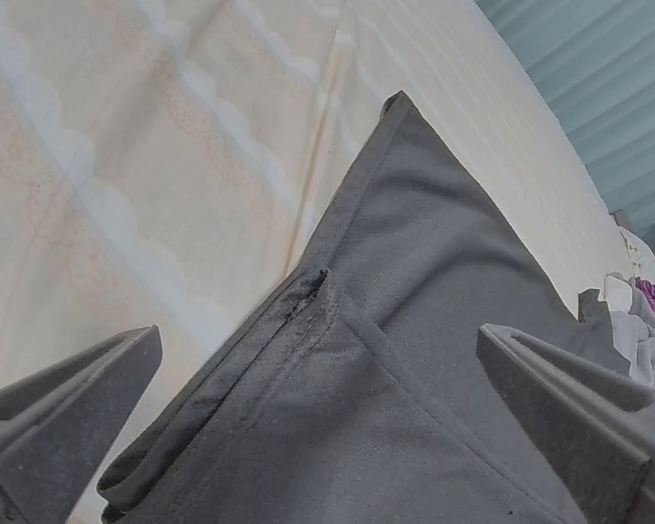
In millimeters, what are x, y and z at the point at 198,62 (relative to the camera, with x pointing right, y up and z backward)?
(-69, 101, -151)

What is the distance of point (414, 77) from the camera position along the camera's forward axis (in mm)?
309

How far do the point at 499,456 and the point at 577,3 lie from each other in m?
1.654

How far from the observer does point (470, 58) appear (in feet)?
1.609

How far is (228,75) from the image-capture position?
0.163 metres

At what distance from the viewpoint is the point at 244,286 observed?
14.4cm

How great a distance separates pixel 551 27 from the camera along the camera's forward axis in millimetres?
1074

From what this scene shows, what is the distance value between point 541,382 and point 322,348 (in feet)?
0.314

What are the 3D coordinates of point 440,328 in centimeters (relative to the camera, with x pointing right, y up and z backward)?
(6.9, -4.3, -21.1)

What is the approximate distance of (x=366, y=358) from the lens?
0.167 meters

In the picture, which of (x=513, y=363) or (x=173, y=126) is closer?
(x=513, y=363)

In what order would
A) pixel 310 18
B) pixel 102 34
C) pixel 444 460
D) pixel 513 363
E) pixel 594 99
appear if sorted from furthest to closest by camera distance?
pixel 594 99 → pixel 310 18 → pixel 444 460 → pixel 102 34 → pixel 513 363

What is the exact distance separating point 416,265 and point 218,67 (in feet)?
0.537

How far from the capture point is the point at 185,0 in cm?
14.9

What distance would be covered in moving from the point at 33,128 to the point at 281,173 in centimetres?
11.4

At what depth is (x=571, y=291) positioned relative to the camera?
0.437 m

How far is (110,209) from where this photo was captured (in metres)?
0.114

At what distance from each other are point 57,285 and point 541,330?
14.72 inches

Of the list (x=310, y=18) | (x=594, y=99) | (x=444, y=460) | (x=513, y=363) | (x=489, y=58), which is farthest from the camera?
(x=594, y=99)

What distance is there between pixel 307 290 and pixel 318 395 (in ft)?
0.147

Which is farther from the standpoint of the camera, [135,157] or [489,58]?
[489,58]

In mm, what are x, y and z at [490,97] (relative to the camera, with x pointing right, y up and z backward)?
(267, 251, -476)
